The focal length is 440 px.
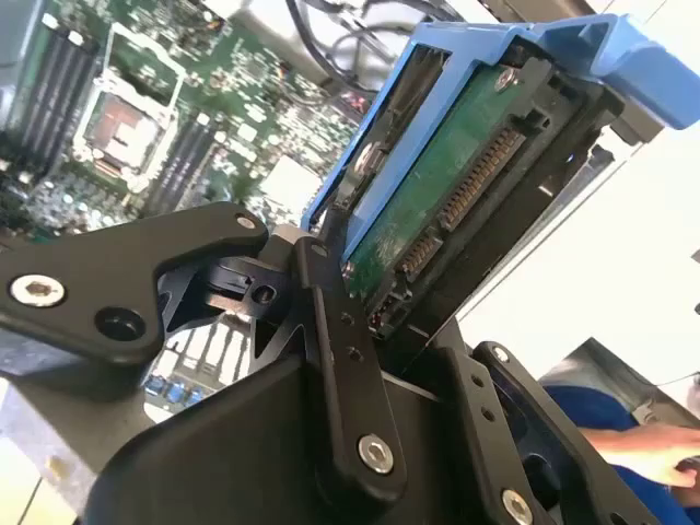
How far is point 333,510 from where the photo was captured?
0.06m

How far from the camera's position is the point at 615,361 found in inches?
37.27

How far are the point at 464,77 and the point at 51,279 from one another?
0.337ft

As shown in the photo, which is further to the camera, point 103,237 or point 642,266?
point 642,266

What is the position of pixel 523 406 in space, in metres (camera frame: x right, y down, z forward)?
(0.044, 0.037, 0.109)

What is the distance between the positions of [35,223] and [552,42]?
20.85 inches

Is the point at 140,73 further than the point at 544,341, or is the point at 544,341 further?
the point at 544,341

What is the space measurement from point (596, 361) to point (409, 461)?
104.2 cm

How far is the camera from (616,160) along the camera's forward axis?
0.28 metres

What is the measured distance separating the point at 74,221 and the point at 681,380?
1002 mm

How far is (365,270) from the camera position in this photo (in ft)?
0.41

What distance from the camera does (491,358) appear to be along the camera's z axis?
119 mm

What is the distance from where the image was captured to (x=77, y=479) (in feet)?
0.20

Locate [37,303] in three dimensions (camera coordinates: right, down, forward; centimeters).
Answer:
(-4.5, 0.6, 6.3)

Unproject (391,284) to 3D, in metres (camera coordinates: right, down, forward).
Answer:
(0.011, 0.006, 0.110)

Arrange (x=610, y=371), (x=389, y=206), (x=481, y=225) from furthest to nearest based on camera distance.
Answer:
(x=610, y=371) > (x=389, y=206) > (x=481, y=225)

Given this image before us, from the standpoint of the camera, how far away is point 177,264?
0.09 metres

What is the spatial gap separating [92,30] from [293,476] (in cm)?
44.1

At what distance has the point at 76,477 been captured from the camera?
0.195 ft

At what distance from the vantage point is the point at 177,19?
0.37 meters

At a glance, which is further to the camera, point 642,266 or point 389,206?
point 642,266

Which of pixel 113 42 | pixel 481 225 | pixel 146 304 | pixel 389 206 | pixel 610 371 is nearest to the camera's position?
pixel 146 304

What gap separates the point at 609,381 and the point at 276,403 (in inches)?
43.85
